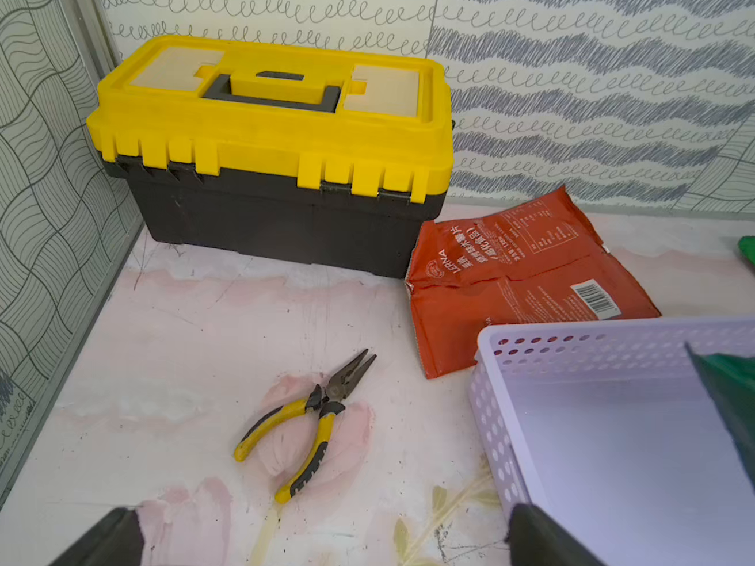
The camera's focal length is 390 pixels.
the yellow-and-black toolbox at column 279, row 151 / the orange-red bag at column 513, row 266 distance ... 0.304 metres
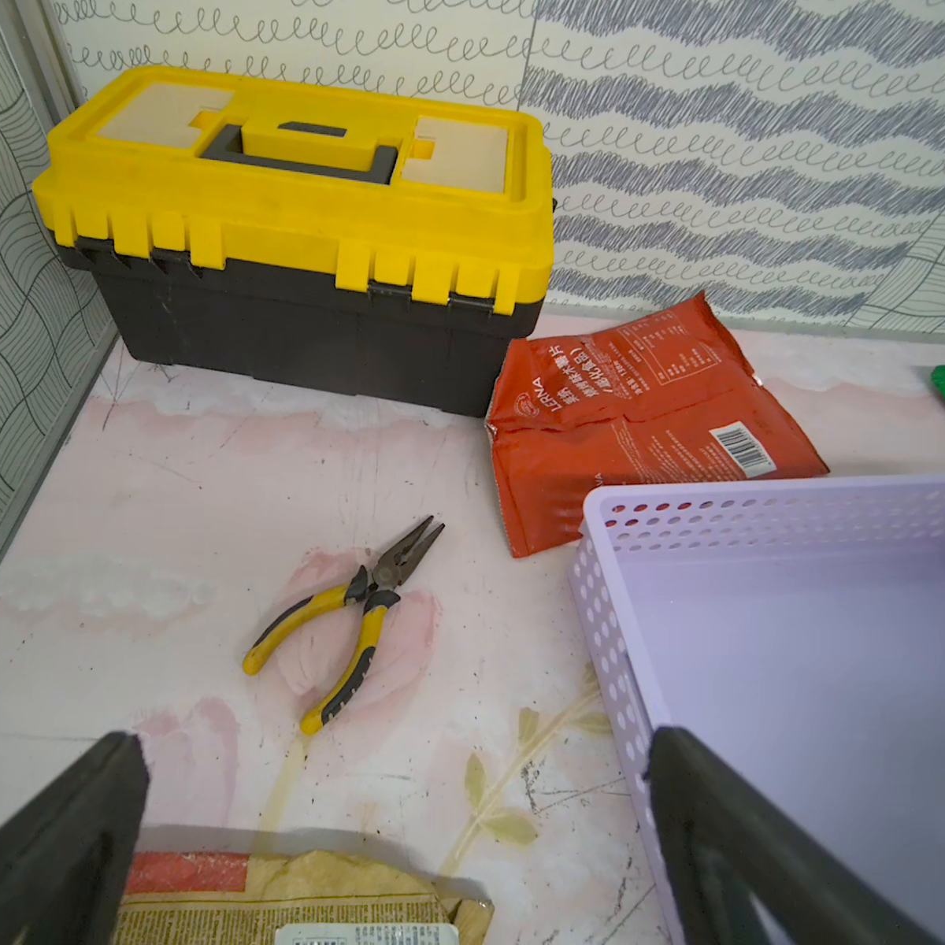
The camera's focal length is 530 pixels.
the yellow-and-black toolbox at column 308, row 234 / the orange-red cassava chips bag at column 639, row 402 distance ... 0.310 metres
